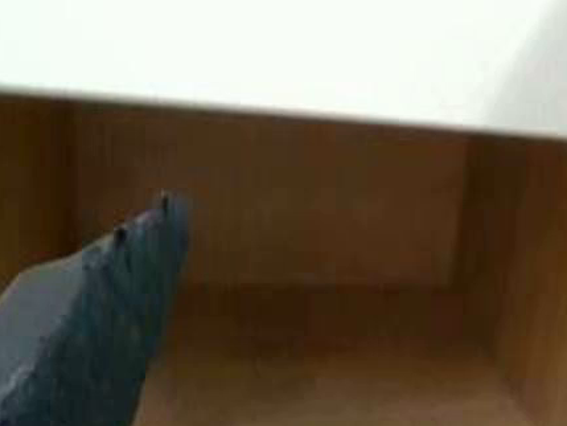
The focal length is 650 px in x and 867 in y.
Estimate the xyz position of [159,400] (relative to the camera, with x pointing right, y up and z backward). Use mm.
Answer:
(-96, -112, -541)

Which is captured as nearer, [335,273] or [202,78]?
[202,78]

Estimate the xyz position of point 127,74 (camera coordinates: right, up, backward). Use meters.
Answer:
(-0.067, 0.046, -0.303)

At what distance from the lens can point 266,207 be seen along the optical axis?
66.2 centimetres

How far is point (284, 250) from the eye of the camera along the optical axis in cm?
67.9

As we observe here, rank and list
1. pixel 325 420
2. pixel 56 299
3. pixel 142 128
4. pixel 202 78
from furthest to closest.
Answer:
pixel 142 128
pixel 325 420
pixel 202 78
pixel 56 299

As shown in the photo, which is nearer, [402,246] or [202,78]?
[202,78]

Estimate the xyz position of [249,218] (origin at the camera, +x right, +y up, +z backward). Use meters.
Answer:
(-0.032, -0.005, -0.664)

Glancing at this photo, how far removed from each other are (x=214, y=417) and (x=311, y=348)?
0.113 meters

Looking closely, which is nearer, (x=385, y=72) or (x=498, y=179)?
(x=385, y=72)

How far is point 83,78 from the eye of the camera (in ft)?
0.991

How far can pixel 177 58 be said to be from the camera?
0.302 meters

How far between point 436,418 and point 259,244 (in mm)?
236

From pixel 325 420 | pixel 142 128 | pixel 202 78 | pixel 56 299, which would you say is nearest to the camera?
pixel 56 299

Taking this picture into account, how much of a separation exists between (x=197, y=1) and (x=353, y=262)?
0.426 metres

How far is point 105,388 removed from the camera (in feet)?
0.338

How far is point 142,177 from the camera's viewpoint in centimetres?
64.1

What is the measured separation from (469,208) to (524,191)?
11.4 centimetres

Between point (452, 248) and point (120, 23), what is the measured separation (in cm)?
48.2

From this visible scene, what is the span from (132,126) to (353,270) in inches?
9.64

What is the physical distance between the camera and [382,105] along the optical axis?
0.318m

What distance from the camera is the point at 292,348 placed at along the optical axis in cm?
60.2

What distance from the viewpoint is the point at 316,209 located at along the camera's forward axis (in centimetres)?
66.7
